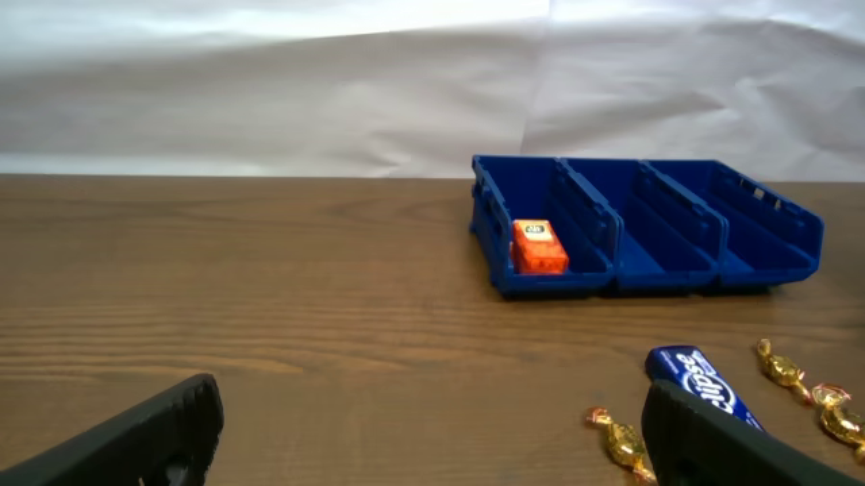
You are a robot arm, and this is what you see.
1. How far is the fingertip position from the orange candy? (in cm) Round it. Say it as you would aloud.
thirty-one centimetres
2. left or right of the gripper, the blue pack near x=677, y=363?
right
